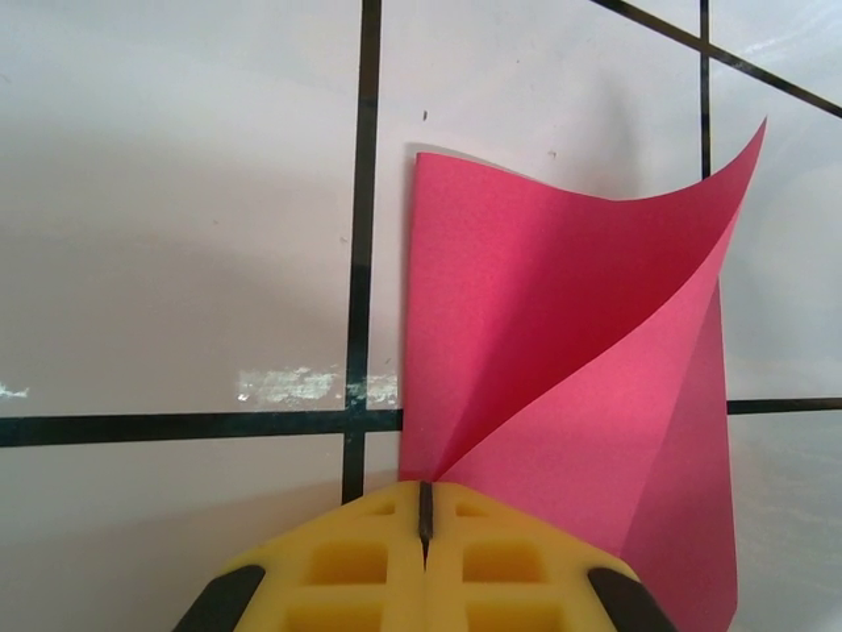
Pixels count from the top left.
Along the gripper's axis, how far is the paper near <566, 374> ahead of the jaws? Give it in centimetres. 2
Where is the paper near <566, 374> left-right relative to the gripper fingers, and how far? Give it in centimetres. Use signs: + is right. +3
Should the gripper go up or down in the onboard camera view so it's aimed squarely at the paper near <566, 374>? up
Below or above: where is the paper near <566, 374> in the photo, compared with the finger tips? above
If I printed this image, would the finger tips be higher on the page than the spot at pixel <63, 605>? yes
